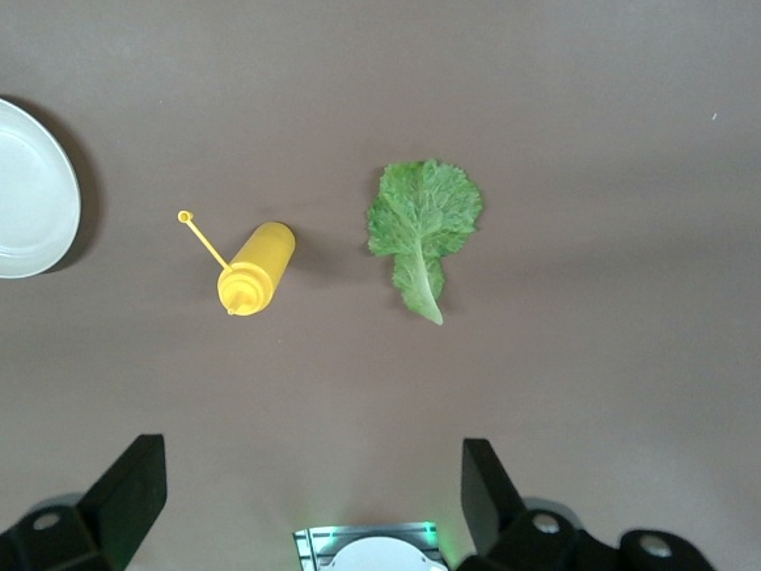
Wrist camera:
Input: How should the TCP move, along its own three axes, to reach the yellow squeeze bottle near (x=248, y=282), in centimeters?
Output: Left by 7.1 centimetres, up by 1.7 centimetres, forward by 25.5 centimetres.
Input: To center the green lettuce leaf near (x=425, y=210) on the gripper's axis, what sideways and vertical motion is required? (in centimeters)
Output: Right by 9.0 centimetres, up by 7.4 centimetres.
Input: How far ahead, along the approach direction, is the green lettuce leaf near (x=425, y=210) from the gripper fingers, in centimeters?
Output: 36.9 centimetres.
